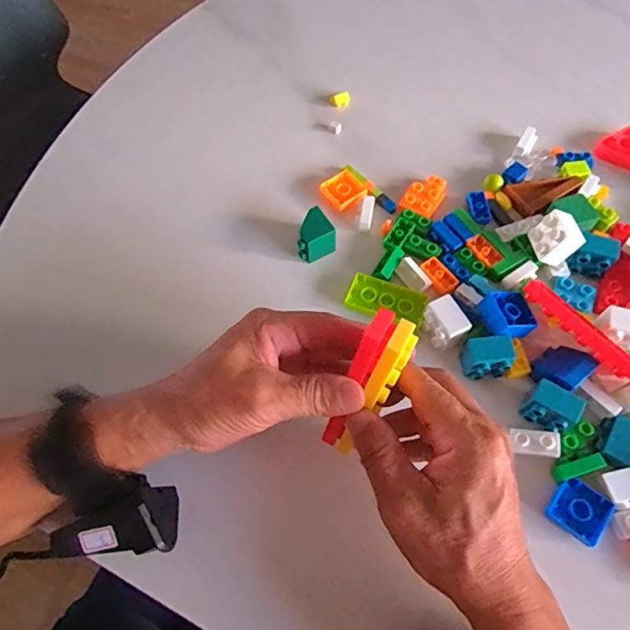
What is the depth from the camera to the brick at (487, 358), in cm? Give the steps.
Edge pixels: (459, 356), (516, 356)
True span across the view ~ 4.3 cm
Span in pixels = 516 - 459 = 57 px
Focal length ~ 480 px
Depth = focal length * true span / span in pixels = 480 * 4.3 / 57 = 36.2 cm
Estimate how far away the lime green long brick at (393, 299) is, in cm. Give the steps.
Edge pixels: (348, 288), (423, 314)
True span across the view ~ 6.6 cm
Span in pixels = sqrt((423 - 348)**2 + (314 - 288)**2) = 79 px
Depth = focal length * true span / span in pixels = 480 * 6.6 / 79 = 40.1 cm
